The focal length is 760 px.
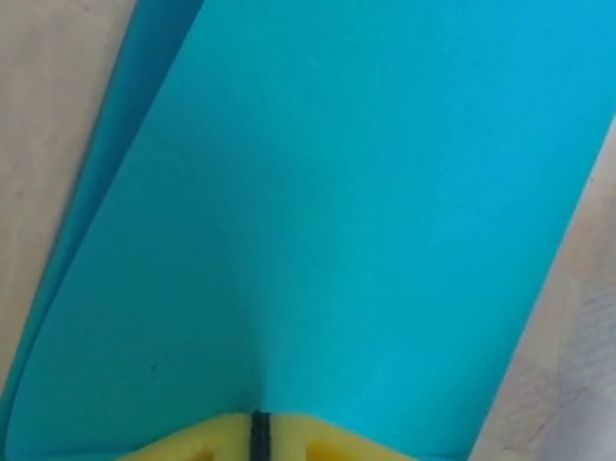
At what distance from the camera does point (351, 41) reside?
3.29 inches

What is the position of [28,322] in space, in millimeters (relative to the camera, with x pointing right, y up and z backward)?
(-25, -8, -66)

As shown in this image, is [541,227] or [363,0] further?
[541,227]

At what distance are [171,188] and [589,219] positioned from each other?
118mm

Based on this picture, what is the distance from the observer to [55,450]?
73 mm

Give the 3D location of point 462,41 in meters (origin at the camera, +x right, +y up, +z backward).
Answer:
(0.020, 0.025, -0.099)

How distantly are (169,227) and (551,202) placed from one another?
8.2 centimetres

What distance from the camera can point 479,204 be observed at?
11.5cm

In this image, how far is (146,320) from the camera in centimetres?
7.5

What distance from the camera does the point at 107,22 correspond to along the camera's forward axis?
62 millimetres

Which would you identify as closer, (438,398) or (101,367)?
(101,367)

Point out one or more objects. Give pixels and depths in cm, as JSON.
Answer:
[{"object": "sheet", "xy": [419, 90], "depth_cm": 9.5}]

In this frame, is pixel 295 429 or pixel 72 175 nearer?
pixel 72 175

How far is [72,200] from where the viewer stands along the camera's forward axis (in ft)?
0.215

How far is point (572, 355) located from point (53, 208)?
0.150 metres

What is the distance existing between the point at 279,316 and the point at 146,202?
2.5cm

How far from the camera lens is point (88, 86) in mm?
63

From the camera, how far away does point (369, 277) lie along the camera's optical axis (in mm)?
100
